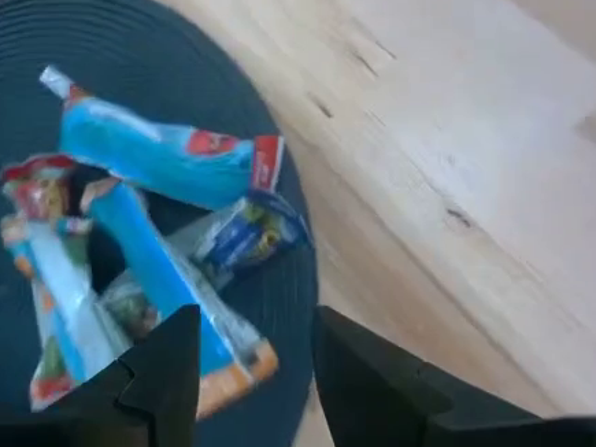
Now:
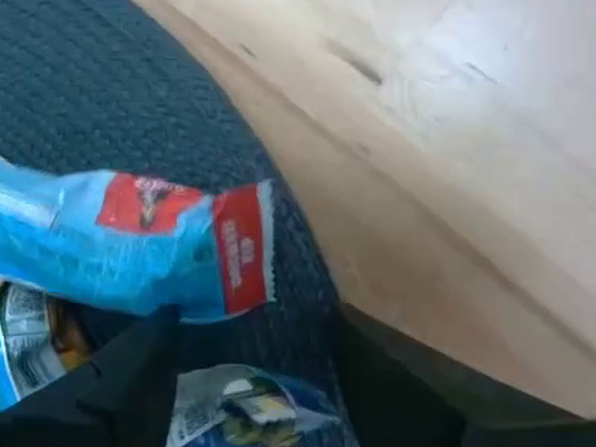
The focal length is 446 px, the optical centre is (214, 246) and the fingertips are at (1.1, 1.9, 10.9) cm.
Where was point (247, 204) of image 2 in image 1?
[270, 147]
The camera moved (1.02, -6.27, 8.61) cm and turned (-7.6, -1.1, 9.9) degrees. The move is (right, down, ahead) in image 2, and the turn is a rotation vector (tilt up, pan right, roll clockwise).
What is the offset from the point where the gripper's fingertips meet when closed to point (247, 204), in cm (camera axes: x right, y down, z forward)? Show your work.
In image 1: (270, 147)
Lens distortion: small
Corrected for the turn = (270, 147) rotated by (7.6, 1.1, -9.9) degrees = (257, 73)
Shift in y = 73 - 204 = -131 px
Pixels from centre = 73 - 246 = -173 px
Depth = (focal length * move down - pixels from centre * move ahead) / shift = (446 * (-6.27) - (-173) * 8.61) / (-131) = (-2796.42 - (-1489.53)) / (-131) = -1306.89 / (-131) = 10.0 cm
Right of the camera = (x - centre x) * depth / focal length = (247 - 214) * 10.0 / 446 = 0.7 cm
Down from the camera = (y - centre y) * depth / focal length = (204 - 246) * 10.0 / 446 = -0.9 cm
From the fingertips = (right, down, depth) - fingertips = (0.7, -0.9, 10.0) - (1.1, 1.9, 10.9) = (-0.4, -2.8, -0.9) cm
Between the fingers? no
